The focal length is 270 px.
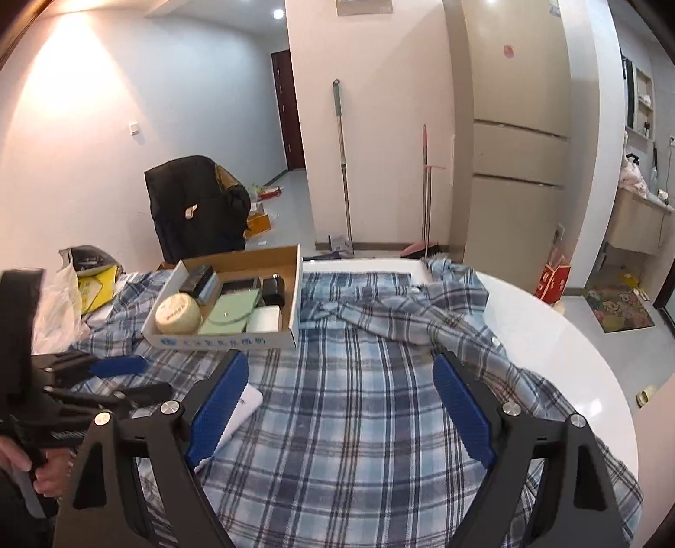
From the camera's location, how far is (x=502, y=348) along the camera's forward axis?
0.831 ft

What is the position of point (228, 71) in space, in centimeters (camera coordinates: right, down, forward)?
(-130.6, -244.1, 230.7)

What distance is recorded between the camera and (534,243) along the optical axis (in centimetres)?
108.8

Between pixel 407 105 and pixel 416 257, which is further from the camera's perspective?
pixel 416 257

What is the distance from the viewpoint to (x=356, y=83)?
1255 millimetres

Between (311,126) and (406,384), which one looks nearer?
(406,384)

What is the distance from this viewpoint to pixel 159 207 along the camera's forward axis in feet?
4.188

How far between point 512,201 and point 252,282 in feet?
3.857

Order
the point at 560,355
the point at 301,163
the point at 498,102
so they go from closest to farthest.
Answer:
the point at 560,355 < the point at 498,102 < the point at 301,163

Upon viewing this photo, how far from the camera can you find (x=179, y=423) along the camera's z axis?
6.4 cm

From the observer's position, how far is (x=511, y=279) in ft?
4.092

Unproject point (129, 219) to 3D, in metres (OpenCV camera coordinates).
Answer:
(-1.526, -0.413, 1.483)

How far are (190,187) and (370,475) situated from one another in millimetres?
1566

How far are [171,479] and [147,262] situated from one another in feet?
7.253

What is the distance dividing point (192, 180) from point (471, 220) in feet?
4.888

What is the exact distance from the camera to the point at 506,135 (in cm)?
85.2

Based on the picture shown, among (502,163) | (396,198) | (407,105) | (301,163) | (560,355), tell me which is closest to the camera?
(560,355)

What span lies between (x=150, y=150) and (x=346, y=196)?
163.2 cm

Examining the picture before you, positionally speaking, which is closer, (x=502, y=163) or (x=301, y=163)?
(x=502, y=163)

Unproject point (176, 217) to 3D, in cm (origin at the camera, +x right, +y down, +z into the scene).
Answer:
(-95.9, -34.2, 135.5)

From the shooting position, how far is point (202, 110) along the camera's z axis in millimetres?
2089

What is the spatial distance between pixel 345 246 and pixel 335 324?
4.973 ft

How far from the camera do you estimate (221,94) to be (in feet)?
7.547
